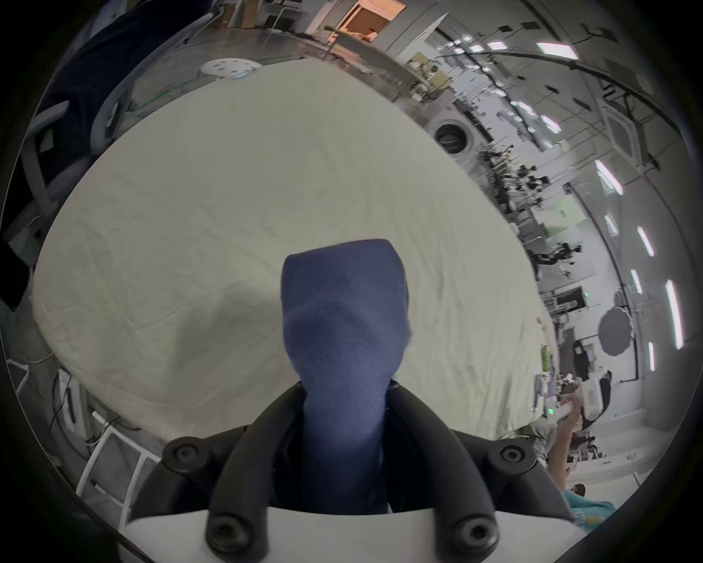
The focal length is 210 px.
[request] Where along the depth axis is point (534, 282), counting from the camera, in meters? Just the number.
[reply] 1.139
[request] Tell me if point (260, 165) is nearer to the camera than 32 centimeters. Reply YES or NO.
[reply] YES
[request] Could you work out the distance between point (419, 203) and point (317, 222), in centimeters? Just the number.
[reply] 27.2
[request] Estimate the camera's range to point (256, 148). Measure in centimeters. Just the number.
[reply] 22.3
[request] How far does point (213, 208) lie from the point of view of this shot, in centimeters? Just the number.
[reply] 17.6
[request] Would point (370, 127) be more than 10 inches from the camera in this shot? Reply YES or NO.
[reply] YES
